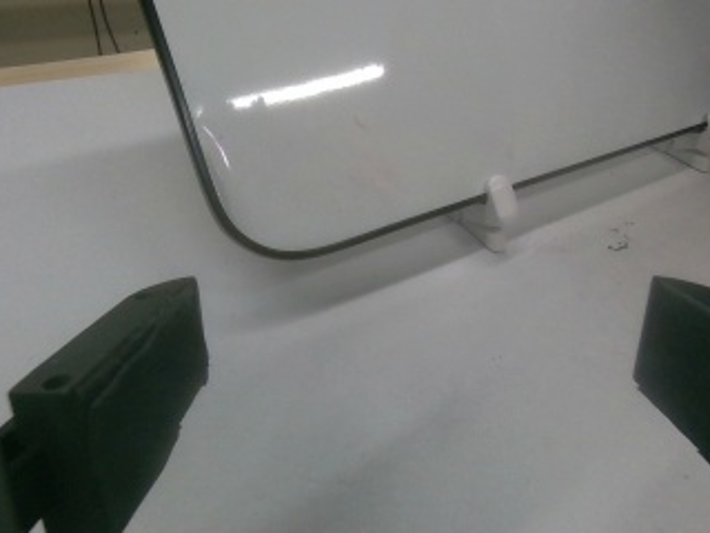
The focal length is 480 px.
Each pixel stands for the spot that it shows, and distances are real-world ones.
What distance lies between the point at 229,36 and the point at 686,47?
25.8cm

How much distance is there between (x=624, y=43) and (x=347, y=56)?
0.16 meters

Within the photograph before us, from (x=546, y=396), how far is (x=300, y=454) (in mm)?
91

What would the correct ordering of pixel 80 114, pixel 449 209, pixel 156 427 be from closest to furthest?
pixel 156 427
pixel 449 209
pixel 80 114

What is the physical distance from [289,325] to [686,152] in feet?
0.88

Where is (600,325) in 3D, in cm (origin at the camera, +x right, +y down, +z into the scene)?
(10.4, 2.5, 20.0)

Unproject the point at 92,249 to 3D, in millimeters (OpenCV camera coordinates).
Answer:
(-118, -8, 220)

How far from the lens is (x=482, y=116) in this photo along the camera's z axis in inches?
8.42

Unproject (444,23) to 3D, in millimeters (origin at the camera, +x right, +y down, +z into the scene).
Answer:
(39, -105, 206)

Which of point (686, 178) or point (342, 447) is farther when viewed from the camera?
point (686, 178)

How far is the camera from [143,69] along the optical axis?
34.9 centimetres

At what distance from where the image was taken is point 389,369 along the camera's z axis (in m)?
0.18

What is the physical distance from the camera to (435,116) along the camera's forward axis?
8.06 inches

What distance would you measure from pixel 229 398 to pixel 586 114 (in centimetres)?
21.3

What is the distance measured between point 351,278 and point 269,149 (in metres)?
0.07

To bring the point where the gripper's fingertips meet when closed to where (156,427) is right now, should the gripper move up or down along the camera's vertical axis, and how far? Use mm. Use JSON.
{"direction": "down", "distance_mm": 17}

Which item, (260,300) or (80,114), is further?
(80,114)

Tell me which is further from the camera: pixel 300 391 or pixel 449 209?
pixel 449 209

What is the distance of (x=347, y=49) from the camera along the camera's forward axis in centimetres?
18.9

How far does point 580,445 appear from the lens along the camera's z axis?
162 mm

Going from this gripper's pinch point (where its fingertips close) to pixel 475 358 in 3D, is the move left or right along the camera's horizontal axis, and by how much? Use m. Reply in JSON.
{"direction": "right", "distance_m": 0.034}

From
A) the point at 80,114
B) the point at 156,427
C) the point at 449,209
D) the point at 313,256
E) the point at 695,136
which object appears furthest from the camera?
the point at 80,114

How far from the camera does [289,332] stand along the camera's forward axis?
0.19m

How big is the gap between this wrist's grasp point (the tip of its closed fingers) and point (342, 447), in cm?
7.2

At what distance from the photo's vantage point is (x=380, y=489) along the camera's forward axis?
150 mm

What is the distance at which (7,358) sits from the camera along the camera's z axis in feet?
0.59

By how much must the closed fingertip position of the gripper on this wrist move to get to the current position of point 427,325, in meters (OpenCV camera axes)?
(0.016, 0.017, 0.084)
